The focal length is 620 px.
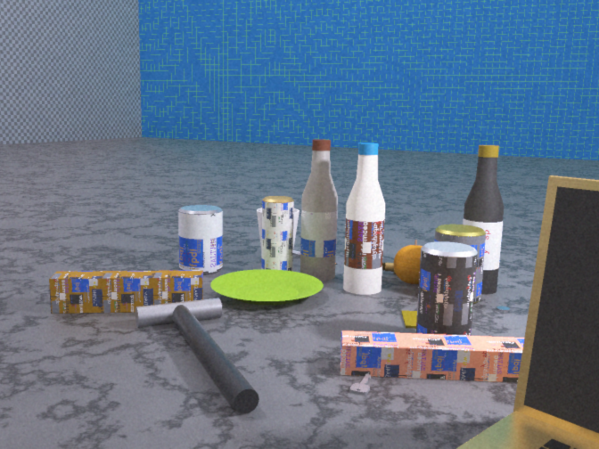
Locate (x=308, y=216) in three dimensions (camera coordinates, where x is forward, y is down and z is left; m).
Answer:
(1.016, -0.014, -0.015)

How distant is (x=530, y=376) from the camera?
0.56m

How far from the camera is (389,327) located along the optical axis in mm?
819

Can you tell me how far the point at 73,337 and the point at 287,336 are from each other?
0.26 meters

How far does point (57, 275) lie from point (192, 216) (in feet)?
0.82

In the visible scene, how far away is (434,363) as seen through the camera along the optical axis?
2.168 ft

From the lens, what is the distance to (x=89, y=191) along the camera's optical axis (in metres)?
2.00

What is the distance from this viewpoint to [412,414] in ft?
1.93

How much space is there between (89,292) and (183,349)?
19.4 cm

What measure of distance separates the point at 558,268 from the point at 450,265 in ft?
0.59

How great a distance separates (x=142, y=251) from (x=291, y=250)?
336 millimetres

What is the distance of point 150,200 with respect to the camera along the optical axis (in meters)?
1.83

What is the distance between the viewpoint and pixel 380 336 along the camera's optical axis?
2.260 ft

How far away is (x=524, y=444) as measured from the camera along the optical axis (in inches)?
20.31

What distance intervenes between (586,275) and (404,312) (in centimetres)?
36.5

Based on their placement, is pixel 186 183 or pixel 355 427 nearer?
pixel 355 427

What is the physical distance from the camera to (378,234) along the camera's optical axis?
3.115ft

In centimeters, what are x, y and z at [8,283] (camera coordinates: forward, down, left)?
(97.3, 9.3, 45.9)

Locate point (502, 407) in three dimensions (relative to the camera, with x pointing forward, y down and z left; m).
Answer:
(0.605, 0.179, -0.198)
